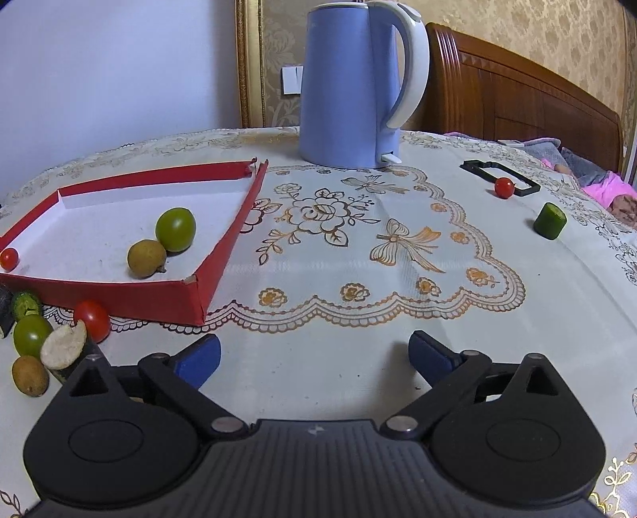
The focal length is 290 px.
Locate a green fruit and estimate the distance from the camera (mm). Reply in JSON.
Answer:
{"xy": [175, 229], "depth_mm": 209}

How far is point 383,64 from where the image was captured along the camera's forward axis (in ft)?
0.983

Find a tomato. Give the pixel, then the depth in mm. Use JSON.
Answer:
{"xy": [504, 187], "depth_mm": 311}

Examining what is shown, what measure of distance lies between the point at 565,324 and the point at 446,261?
10.9cm

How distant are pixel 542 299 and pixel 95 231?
42.6cm

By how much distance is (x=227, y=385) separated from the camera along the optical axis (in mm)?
137

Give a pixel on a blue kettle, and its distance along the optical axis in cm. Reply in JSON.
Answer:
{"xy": [354, 88], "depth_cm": 31.8}

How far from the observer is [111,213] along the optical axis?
289 mm

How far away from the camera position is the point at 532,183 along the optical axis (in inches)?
14.51

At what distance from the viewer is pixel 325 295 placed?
0.189 metres

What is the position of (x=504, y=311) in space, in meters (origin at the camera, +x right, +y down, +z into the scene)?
(0.130, 0.031, 0.171)

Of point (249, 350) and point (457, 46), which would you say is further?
point (457, 46)

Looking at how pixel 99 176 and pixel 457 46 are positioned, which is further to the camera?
pixel 457 46

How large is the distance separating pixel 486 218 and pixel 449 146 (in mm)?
303

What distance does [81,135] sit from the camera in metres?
0.742

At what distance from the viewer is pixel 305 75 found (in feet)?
1.141

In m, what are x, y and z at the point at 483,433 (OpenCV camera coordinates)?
(0.035, 0.035, 0.047)

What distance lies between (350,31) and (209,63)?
0.705 metres

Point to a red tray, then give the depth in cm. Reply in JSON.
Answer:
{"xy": [120, 297], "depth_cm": 15.3}

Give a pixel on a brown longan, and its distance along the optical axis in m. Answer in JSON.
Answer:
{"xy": [146, 259], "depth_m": 0.189}

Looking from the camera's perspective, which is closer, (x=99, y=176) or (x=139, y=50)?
(x=99, y=176)

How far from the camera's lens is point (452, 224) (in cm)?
26.0
